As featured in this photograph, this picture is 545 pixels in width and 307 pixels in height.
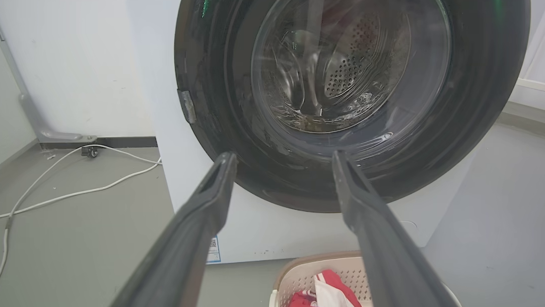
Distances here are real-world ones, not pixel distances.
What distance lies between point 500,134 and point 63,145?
2.162 metres

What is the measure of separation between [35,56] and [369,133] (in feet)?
3.920

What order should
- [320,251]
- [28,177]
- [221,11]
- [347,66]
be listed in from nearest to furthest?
[221,11] → [347,66] → [320,251] → [28,177]

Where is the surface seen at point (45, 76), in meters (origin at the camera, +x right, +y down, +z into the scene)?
(-0.871, -0.293, 0.953)

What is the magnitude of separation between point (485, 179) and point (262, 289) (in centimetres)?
96.2

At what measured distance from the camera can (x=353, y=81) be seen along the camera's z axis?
1.447 feet

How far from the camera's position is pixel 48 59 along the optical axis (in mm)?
917

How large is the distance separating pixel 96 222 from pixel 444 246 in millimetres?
1045

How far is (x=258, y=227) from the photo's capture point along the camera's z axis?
56.1 cm

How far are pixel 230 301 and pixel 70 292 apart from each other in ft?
1.274

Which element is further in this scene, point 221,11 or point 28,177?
point 28,177

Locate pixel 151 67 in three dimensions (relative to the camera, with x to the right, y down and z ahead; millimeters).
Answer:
(-172, -123, 356)

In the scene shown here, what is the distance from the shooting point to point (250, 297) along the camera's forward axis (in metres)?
0.584

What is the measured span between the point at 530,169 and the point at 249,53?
1.325 m

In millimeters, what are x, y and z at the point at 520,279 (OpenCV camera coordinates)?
(650, 334, 582)

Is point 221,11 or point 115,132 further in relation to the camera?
point 115,132

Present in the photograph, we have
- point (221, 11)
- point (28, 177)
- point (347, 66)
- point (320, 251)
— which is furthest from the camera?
point (28, 177)

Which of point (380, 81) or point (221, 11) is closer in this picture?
point (221, 11)

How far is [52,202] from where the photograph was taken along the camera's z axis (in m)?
0.863

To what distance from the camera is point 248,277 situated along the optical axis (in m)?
0.625

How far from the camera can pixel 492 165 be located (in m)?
0.997

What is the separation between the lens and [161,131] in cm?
41.5

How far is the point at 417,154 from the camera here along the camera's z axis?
0.432m
